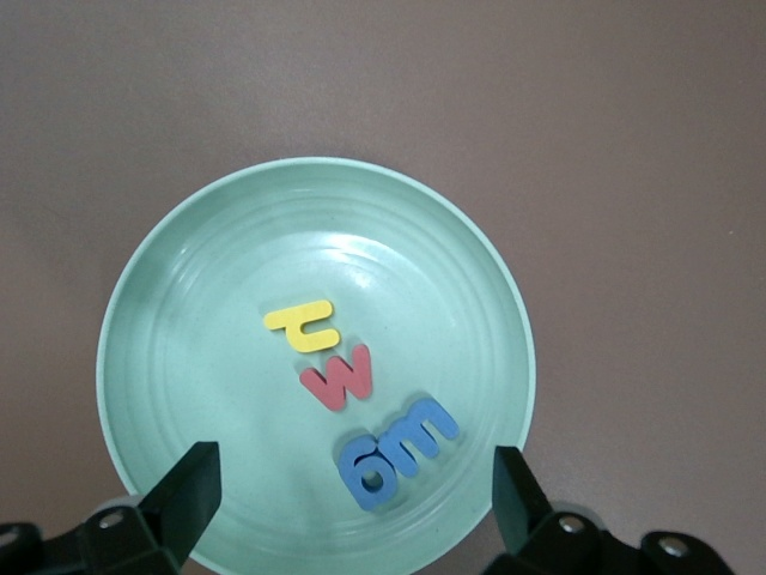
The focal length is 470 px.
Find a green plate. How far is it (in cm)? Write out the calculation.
Pixel: (168, 312)
Endpoints: (97, 366), (534, 366)
Apparent size = 534 − 97 = 437 px
Real size ≈ 19.7 cm
Depth = focal length × real size / apparent size = 470 × 19.7 / 437 = 21.2 cm
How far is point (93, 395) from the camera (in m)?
0.23
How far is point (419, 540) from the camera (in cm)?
21.7
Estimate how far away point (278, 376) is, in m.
0.23
